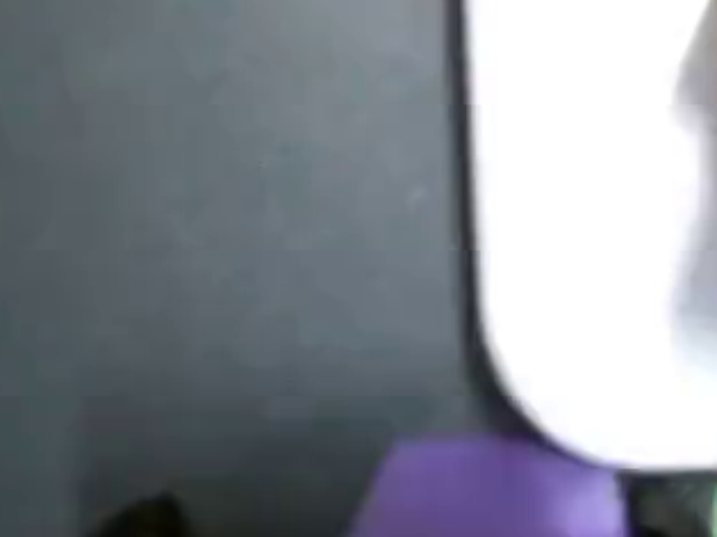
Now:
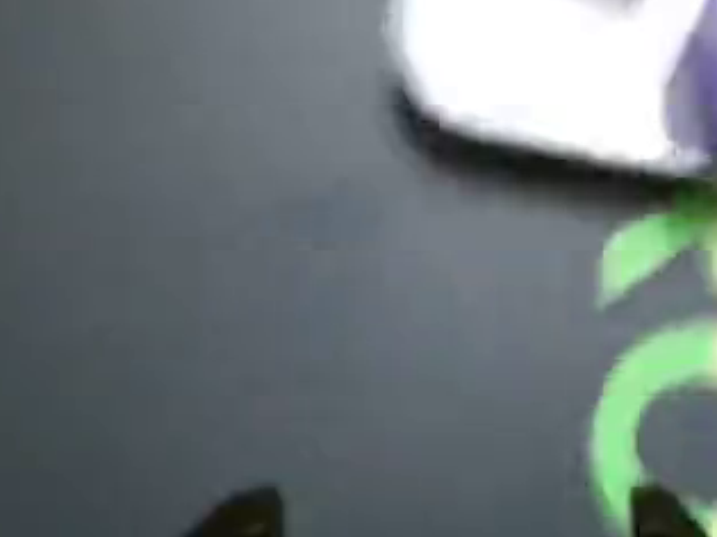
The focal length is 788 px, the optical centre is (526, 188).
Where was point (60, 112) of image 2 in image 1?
out of view
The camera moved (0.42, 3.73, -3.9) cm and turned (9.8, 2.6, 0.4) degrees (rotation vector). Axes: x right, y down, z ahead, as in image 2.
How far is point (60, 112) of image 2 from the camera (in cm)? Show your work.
Same point in image 1: out of view, so can't triangulate
Estimated depth: about 13.6 cm
